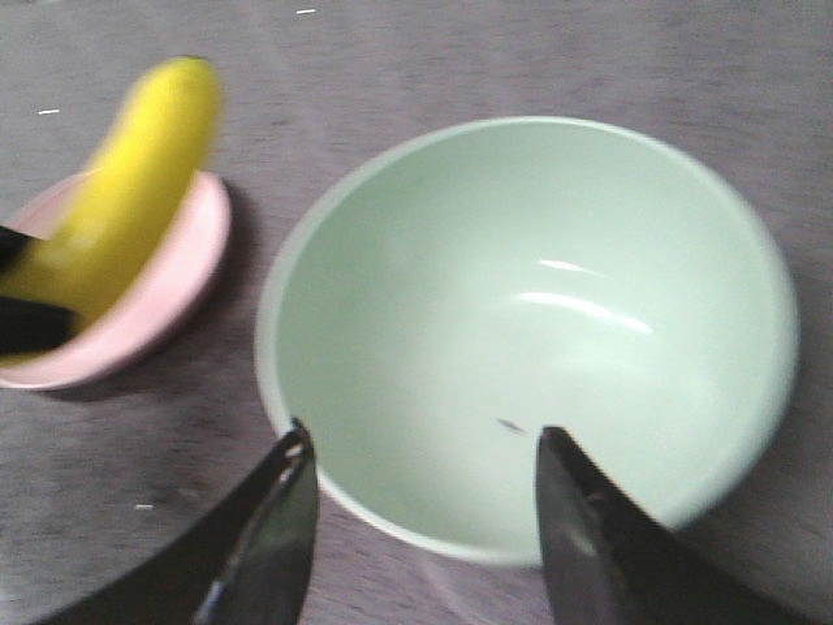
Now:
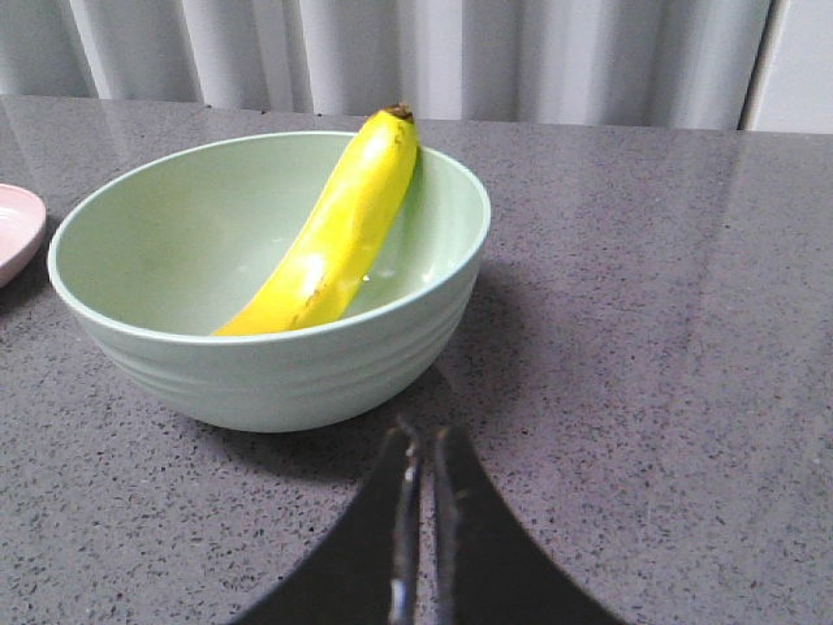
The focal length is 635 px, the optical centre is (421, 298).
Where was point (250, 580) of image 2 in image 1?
out of view
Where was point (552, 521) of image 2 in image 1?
out of view
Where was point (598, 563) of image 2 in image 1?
out of view
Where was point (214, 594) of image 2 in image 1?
out of view
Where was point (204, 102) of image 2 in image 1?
out of view
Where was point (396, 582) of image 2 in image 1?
on the gripper
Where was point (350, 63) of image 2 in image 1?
out of view
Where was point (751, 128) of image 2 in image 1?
out of view
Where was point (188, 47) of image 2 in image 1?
out of view
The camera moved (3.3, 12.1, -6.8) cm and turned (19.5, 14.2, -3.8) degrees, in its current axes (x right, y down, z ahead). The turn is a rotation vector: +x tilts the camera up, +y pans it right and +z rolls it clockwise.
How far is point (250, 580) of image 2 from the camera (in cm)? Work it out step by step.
Match in image 1: out of view, so can't triangulate
Depth: about 24.6 cm
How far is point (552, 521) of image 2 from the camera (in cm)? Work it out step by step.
Match in image 1: out of view, so can't triangulate
Depth: about 26.5 cm
